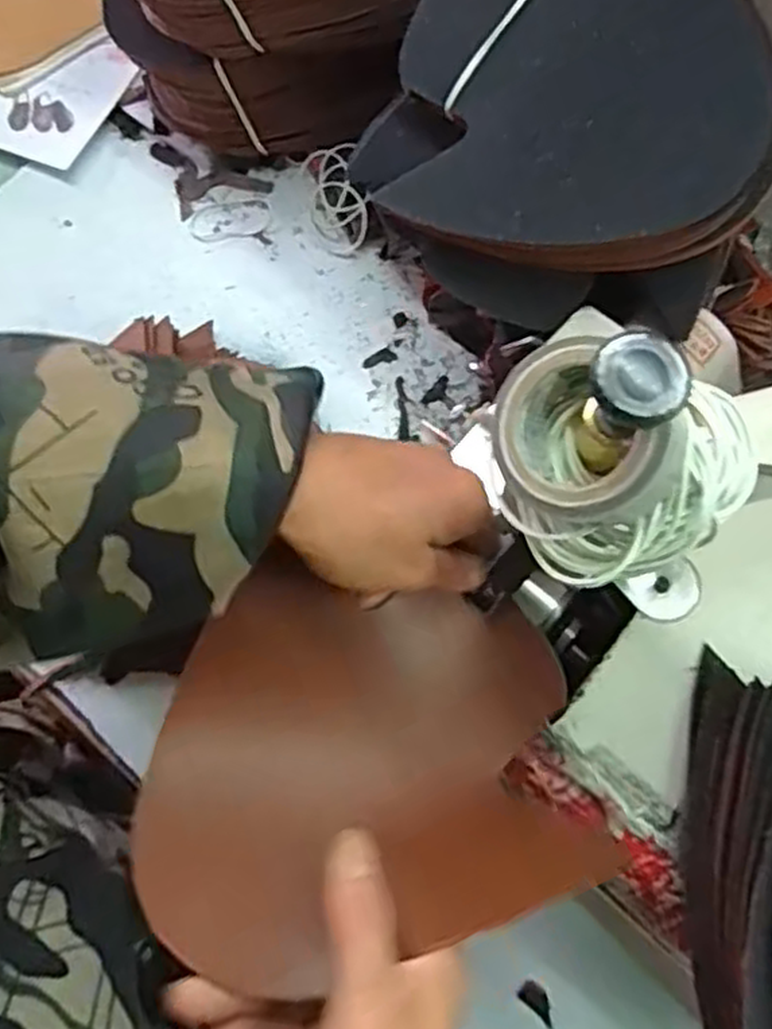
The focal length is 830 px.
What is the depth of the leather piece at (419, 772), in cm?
34.3
